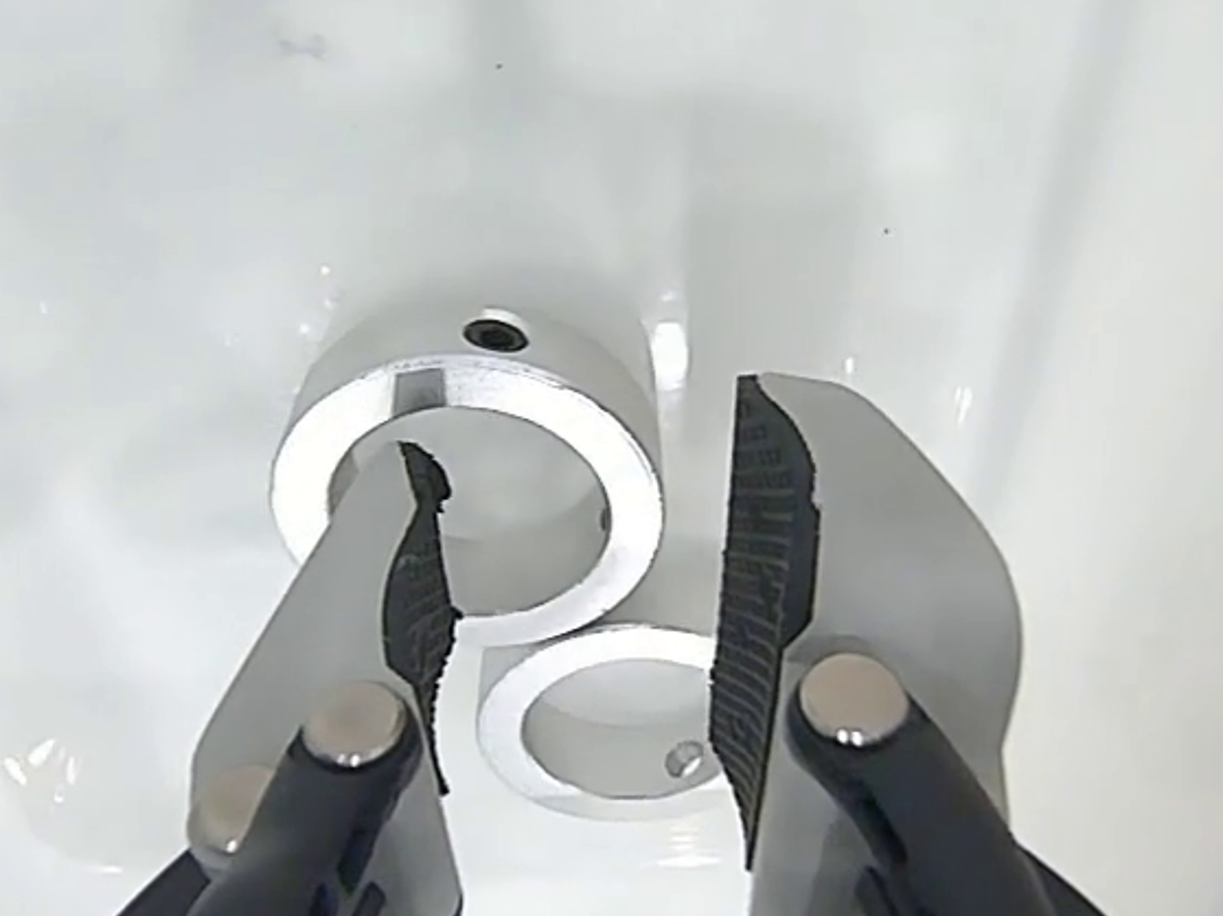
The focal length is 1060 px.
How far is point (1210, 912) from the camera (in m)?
0.24
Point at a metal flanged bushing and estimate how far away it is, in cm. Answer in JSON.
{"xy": [511, 520], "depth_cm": 15.6}
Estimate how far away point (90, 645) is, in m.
0.17
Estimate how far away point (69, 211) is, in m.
0.12
